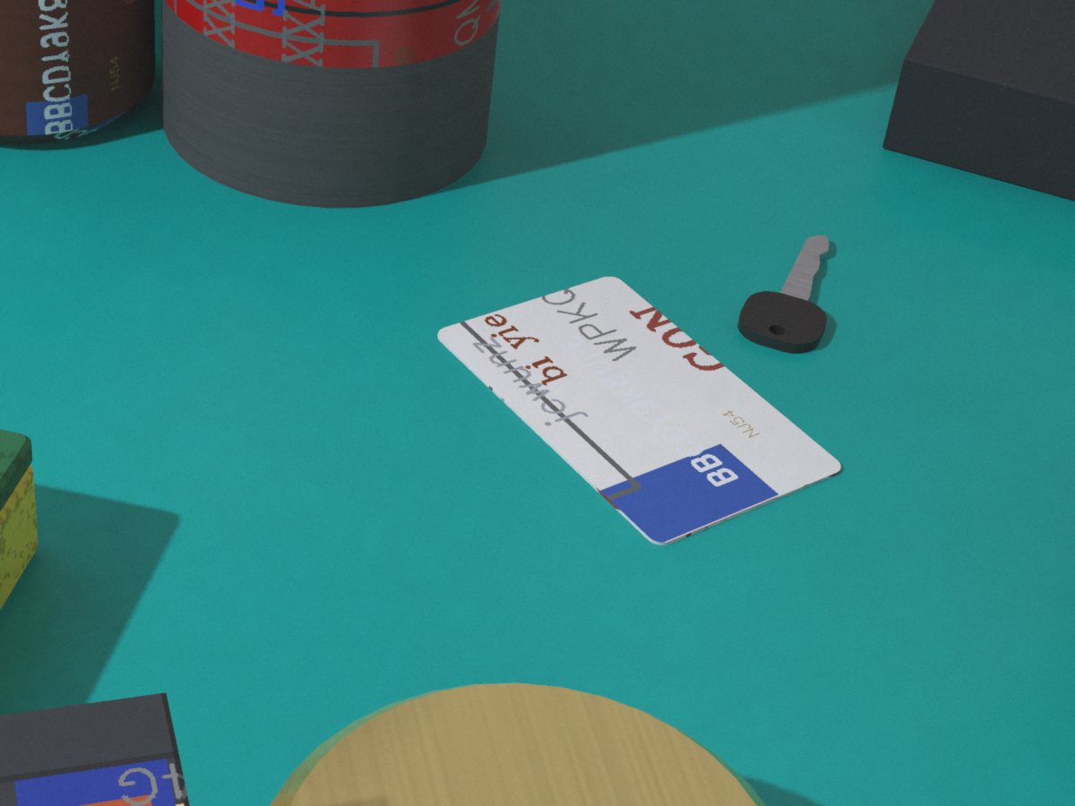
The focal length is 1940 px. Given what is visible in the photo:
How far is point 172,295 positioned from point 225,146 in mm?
53

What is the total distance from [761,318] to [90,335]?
6.26 inches

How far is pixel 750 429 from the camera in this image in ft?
1.442

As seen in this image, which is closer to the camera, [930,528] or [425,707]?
[425,707]

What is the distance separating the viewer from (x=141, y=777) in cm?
25.6

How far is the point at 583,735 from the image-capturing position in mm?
313

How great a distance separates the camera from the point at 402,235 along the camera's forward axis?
1.606 ft

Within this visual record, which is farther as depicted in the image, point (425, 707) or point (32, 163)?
point (32, 163)

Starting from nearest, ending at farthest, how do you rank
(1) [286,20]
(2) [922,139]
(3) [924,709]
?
1. (3) [924,709]
2. (1) [286,20]
3. (2) [922,139]

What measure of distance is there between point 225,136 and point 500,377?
0.341 feet

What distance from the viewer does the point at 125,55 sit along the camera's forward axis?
0.502 m

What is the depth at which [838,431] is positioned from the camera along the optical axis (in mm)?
444

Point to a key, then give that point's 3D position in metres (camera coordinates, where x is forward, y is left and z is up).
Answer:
[788,307], at (0.477, -0.062, 0.023)

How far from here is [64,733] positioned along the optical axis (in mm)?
260

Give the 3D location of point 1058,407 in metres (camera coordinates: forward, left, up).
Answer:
(0.461, -0.124, -0.001)

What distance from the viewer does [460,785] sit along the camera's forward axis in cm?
30.2

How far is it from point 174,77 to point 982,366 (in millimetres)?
216

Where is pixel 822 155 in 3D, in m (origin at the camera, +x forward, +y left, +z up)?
(0.546, -0.080, 0.070)
